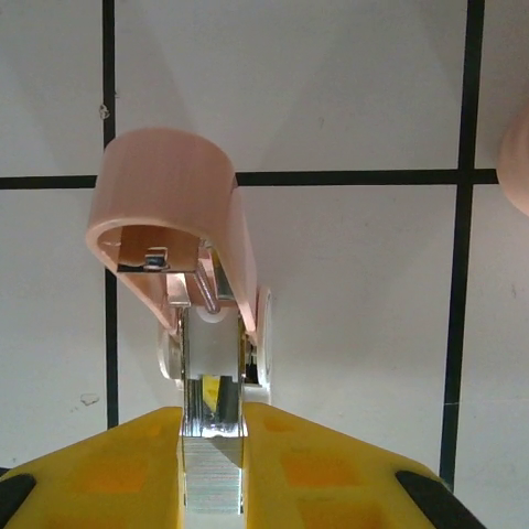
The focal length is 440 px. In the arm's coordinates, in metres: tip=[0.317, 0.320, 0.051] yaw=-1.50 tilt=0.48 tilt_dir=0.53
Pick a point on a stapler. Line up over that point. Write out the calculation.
Stapler: pixel (169, 187)
Spot straight below the gripper: (213, 426)
Offset right in the image ≈ 0.002 m
Offset up in the image ≈ 0.046 m
Image right, in the arm's axes = (cos(yaw), sin(yaw)) = (cos(-1.50), sin(-1.50)) = (0.071, -0.997)
Image up, in the arm's axes = (-sin(yaw), cos(yaw)) = (0.997, 0.071)
Move = offset right * image right + offset up * image up = 0.002 * (0.071, -0.997) + 0.046 * (0.997, 0.071) = (0.046, 0.001) m
New position = tip + move = (0.317, 0.320) + (0.046, 0.001) = (0.363, 0.321) m
Length of the move = sqrt(0.046^2 + 0.001^2) = 0.046 m
Lined up already (within 0.02 m)? 0.046 >= 0.02, so no
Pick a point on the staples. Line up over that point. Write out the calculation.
Staples: pixel (212, 478)
Spot straight below the gripper: (213, 426)
Offset right in the image ≈ -0.001 m
Offset up in the image ≈ -0.012 m
Image right, in the arm's axes = (cos(yaw), sin(yaw)) = (cos(-1.50), sin(-1.50)) = (0.071, -0.997)
Image up, in the arm's axes = (-sin(yaw), cos(yaw)) = (0.997, 0.071)
Move = offset right * image right + offset up * image up = -0.001 * (0.071, -0.997) + (-0.012) * (0.997, 0.071) = (-0.012, 0.000) m
New position = tip + move = (0.317, 0.320) + (-0.012, 0.000) = (0.305, 0.320) m
Length of the move = sqrt((-0.012)^2 + 0.000^2) = 0.012 m
Lined up already (within 0.02 m)? 0.012 < 0.02, so yes
